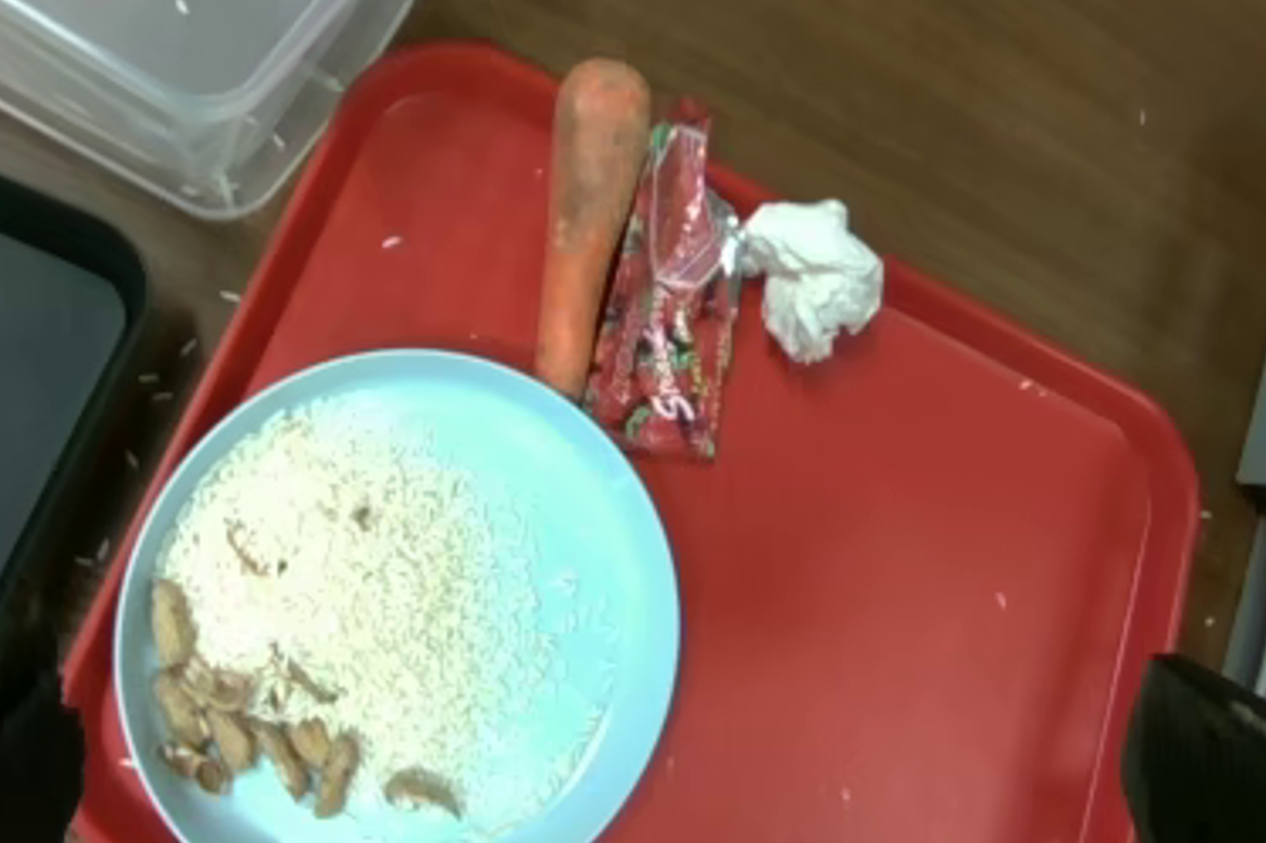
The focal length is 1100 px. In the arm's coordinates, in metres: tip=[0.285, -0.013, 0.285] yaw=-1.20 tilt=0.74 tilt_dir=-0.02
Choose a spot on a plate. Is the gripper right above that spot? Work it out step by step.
Plate: at (607, 560)
Where the gripper would land: (310, 605)
Error right in the image ~ 0.103 m
Error up in the image ~ 0.016 m
Image right, in the arm's axes = (cos(yaw), sin(yaw)) = (cos(-1.20), sin(-1.20)) = (0.362, -0.932)
Image up, in the arm's axes = (-sin(yaw), cos(yaw)) = (0.932, 0.362)
Move = error right * image right + error up * image up = 0.103 * (0.362, -0.932) + 0.016 * (0.932, 0.362) = (0.052, -0.090) m
Target = tip + move = (0.285, -0.013) + (0.052, -0.090) = (0.337, -0.103) m
Distance to move = sqrt(0.052**2 + (-0.090)**2) = 0.104 m
Lined up (within 0.02 m)? 0.104 >= 0.02, so no
